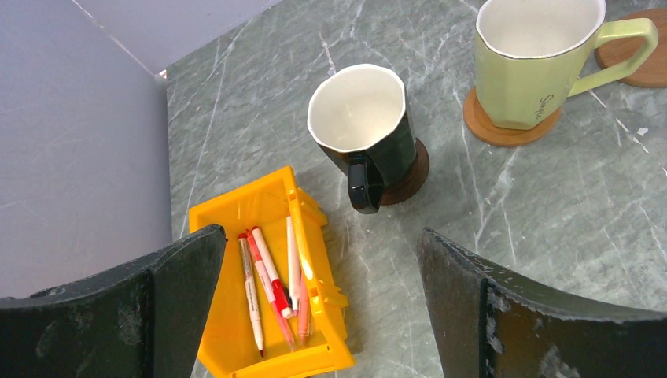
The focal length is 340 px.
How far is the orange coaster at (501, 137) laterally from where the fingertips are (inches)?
6.8 inches to the right to line up with the orange coaster at (501, 137).

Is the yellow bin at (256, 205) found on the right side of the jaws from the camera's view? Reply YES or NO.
NO

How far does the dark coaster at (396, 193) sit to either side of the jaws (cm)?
Maybe 7.0 centimeters to the right.

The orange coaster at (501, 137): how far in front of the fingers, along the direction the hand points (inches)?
Estimated 6.9 inches.

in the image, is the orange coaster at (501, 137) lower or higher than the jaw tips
In the image, the orange coaster at (501, 137) appears higher than the jaw tips.

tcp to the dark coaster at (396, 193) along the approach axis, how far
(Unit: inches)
About 5.4 inches, forward only.

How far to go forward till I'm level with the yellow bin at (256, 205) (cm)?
About 13.2 centimeters, forward only.

